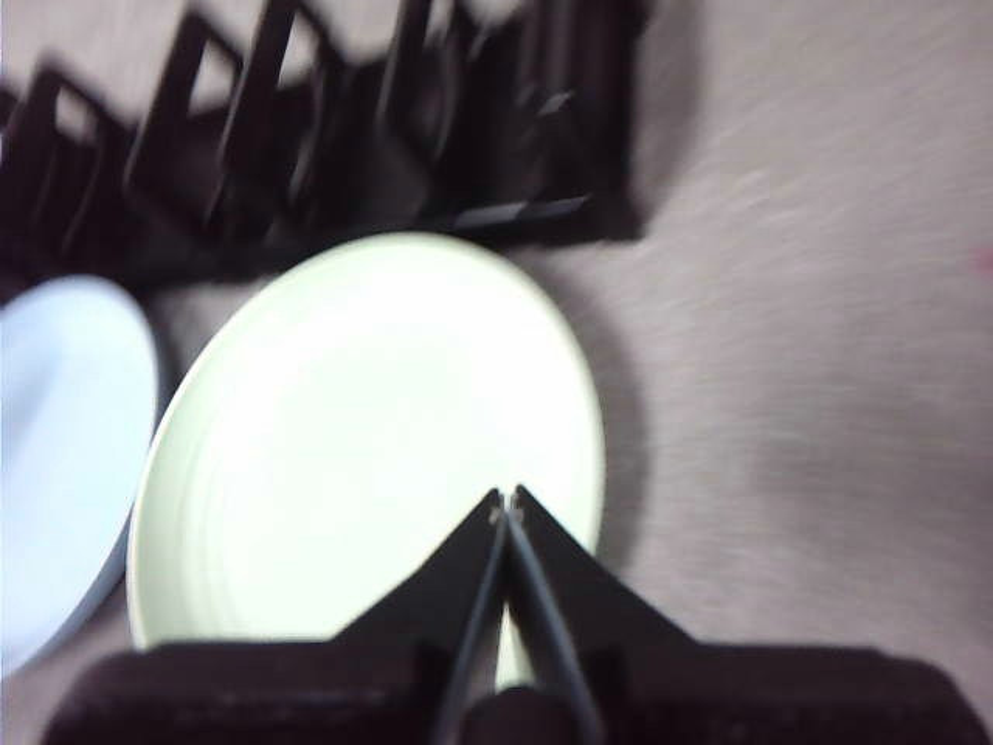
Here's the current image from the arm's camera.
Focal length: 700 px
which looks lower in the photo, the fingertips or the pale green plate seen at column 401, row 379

the fingertips

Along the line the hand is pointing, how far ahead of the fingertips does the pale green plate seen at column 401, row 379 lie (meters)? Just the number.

0.170

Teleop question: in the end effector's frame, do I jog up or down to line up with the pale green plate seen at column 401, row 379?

down

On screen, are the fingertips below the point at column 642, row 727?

no

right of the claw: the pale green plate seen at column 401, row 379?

no

